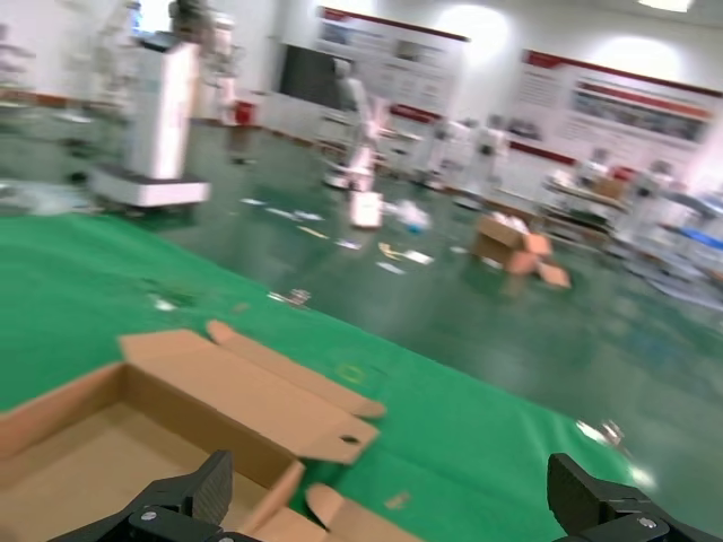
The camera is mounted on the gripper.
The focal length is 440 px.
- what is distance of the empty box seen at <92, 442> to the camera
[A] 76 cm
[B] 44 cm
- B
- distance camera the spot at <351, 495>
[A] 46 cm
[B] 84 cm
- A
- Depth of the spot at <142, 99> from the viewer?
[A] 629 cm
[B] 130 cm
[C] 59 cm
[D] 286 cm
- D
